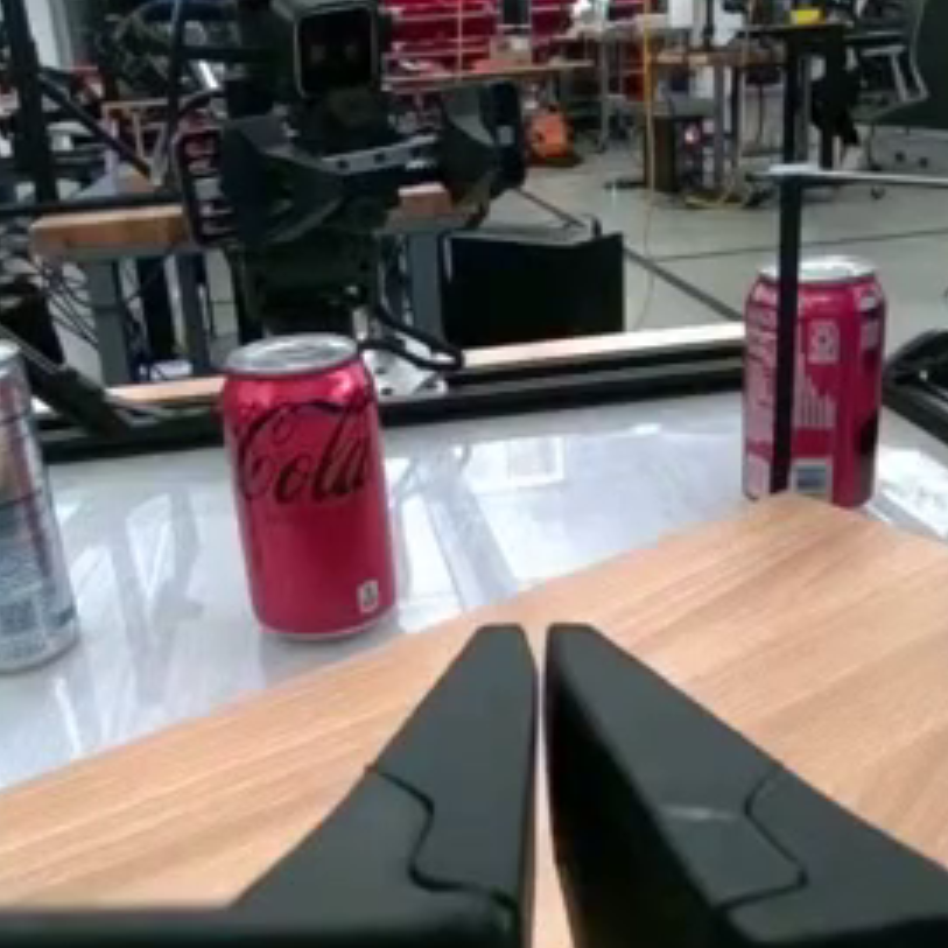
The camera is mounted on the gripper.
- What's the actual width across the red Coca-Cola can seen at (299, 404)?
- 6.2 centimetres
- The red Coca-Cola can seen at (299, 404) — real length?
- 12.8 centimetres
